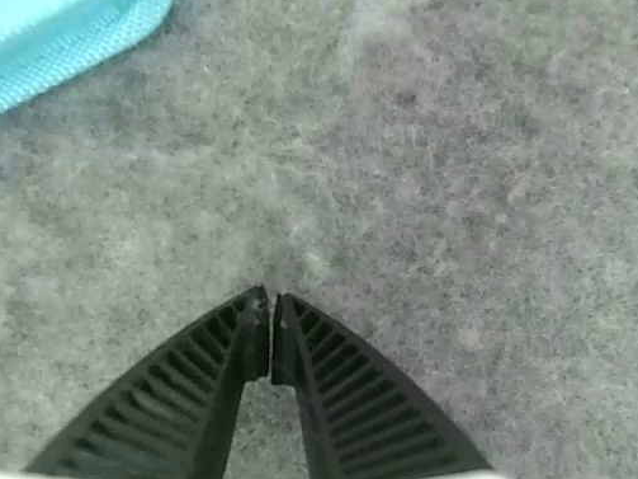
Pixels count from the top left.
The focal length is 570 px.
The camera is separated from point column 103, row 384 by 5 inches.
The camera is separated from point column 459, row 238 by 6 inches.
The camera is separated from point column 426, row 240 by 6 inches.
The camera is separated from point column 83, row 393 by 5 inches.
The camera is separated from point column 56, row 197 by 5 inches.
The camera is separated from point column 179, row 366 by 4 inches.
